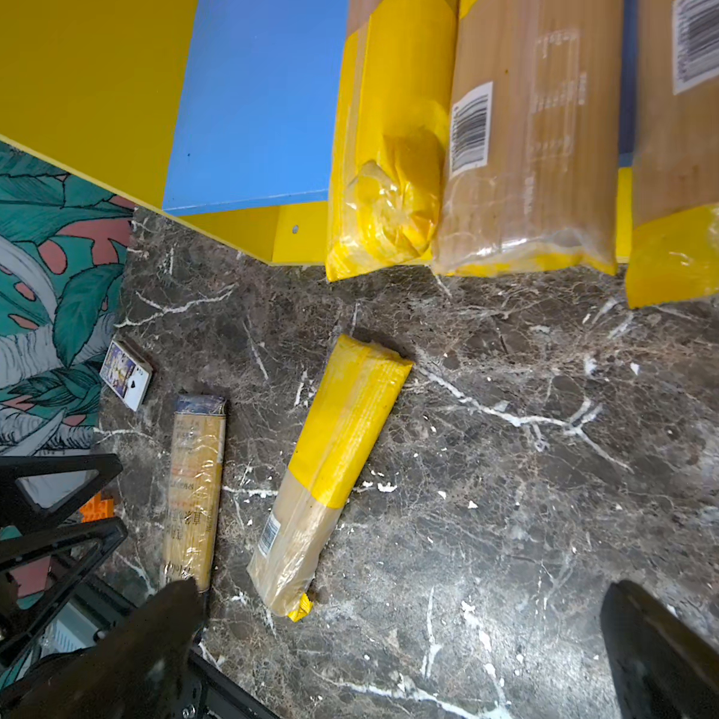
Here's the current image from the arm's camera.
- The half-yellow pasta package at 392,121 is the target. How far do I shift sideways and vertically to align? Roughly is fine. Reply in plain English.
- Correction is 0 cm left and 10 cm up.
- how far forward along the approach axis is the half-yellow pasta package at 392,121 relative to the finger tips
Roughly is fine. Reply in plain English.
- 17 cm from the fingertips.
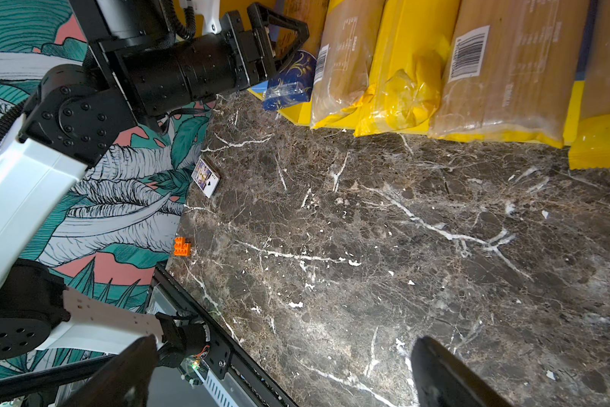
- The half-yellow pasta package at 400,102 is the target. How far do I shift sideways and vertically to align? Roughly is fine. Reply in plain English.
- Correction is 11 cm right and 6 cm up.
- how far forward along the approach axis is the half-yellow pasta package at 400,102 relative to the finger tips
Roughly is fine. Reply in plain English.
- 18 cm from the fingertips.
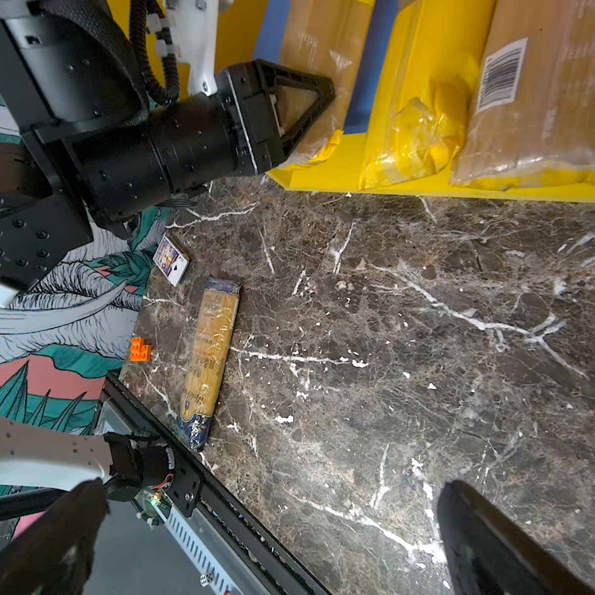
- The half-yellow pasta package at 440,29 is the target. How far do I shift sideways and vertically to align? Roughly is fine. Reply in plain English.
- Correction is 12 cm right and 14 cm up.
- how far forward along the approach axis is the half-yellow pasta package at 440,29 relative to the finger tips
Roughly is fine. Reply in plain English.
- 23 cm from the fingertips.
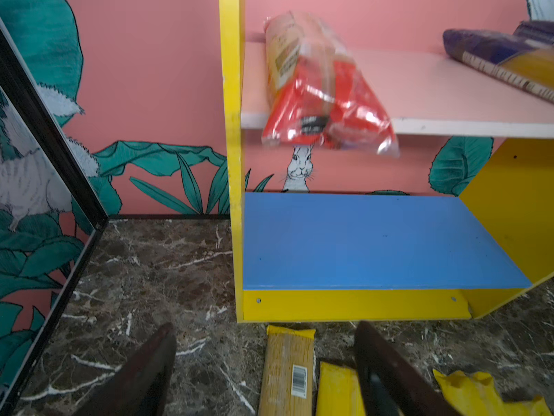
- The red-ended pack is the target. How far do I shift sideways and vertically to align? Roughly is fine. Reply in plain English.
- Correction is 4 cm right and 7 cm up.
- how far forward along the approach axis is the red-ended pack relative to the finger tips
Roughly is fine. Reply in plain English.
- 8 cm from the fingertips.
